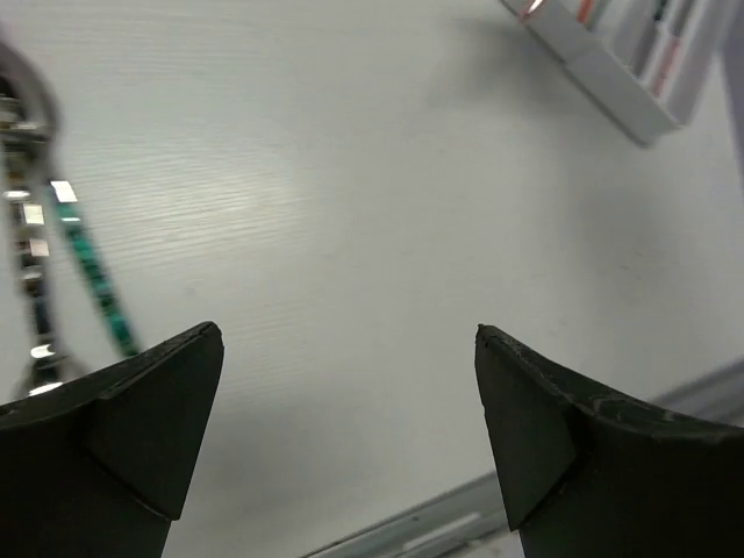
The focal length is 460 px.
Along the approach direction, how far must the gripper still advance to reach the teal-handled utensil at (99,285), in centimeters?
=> 9.5 cm
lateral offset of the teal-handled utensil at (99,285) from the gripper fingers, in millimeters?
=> 159 mm to the left
